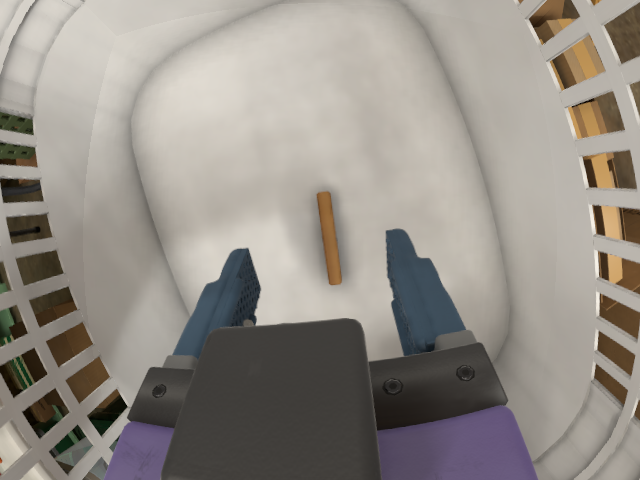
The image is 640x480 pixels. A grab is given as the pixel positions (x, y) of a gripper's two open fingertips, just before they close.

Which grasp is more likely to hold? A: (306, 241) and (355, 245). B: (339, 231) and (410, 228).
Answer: A

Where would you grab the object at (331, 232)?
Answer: [[309, 240], [350, 235]]

